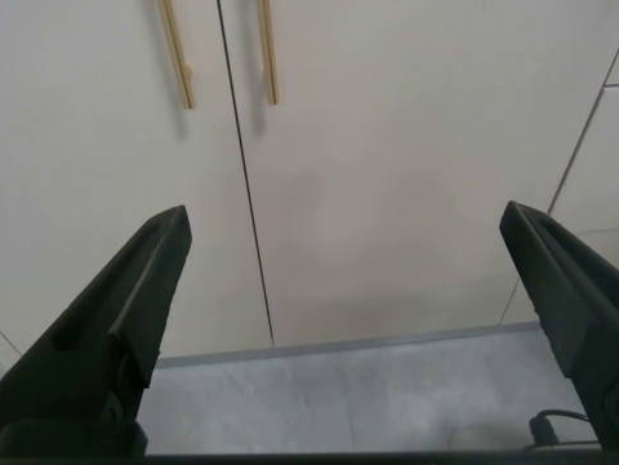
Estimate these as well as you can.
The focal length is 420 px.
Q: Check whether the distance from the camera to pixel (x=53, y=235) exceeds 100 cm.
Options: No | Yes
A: No
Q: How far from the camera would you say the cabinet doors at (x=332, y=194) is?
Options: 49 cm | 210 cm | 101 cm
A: 49 cm
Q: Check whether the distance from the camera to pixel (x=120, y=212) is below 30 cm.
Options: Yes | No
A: No
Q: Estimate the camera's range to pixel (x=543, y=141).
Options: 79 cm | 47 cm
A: 47 cm
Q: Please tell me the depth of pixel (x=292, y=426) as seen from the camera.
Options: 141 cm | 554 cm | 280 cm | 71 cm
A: 71 cm
